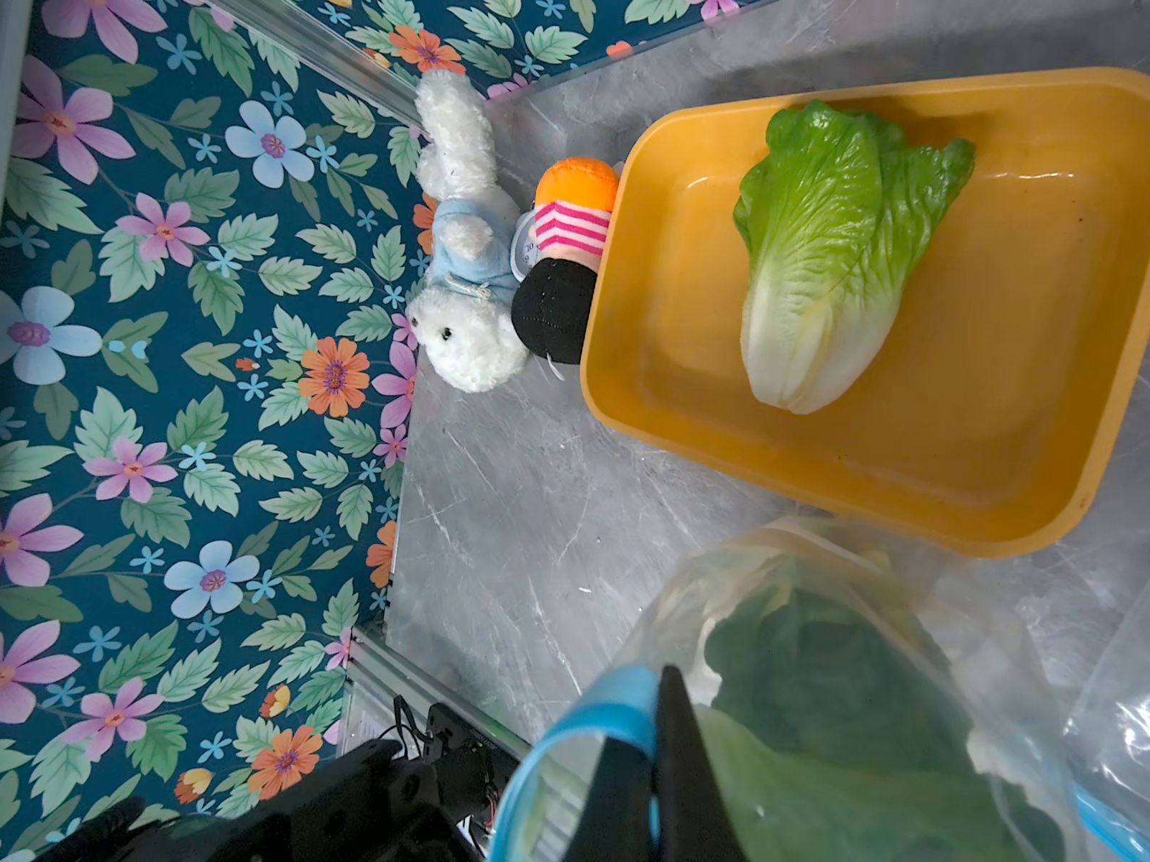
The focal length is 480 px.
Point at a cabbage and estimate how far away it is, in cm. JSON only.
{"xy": [844, 202], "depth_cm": 28.4}
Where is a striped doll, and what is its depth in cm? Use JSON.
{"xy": [576, 192], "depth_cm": 40.7}
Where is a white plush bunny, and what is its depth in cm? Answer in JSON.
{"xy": [461, 307], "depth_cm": 49.9}
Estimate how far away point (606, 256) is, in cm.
41.5
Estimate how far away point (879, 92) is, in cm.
30.1
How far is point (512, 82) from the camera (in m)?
0.61
